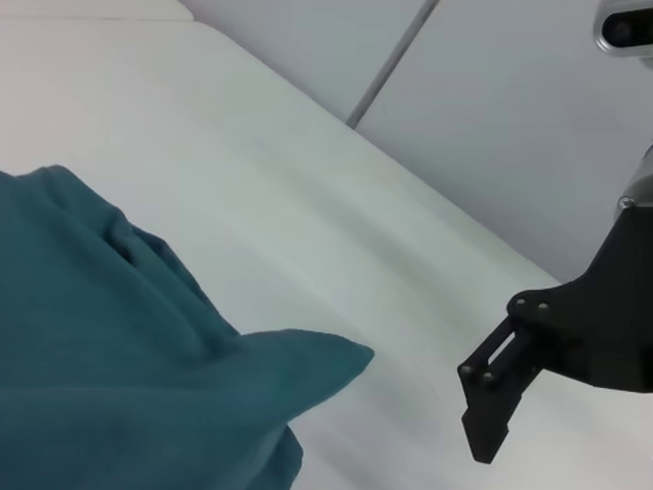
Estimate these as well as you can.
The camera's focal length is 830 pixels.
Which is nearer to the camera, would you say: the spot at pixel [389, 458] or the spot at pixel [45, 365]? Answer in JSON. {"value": "spot at pixel [45, 365]"}
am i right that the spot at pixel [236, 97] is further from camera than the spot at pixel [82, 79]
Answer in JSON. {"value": true}
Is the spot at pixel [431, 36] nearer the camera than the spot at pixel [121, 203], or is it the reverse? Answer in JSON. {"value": "spot at pixel [121, 203]"}
